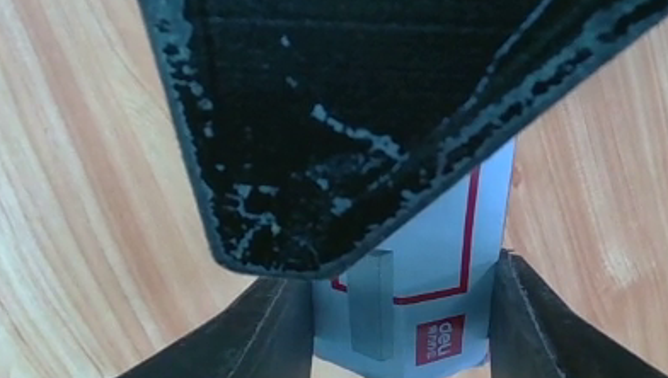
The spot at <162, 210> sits 0.25 meters from the camera.
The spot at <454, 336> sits 0.14 meters from the camera.
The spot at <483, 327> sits 0.14 meters from the camera.
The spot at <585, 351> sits 0.09 meters from the camera.
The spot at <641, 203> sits 0.30 meters from the camera.
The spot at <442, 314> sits 0.14 meters from the camera.
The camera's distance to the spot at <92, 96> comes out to 0.23 meters.
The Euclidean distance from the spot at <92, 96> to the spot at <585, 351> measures 0.19 meters.
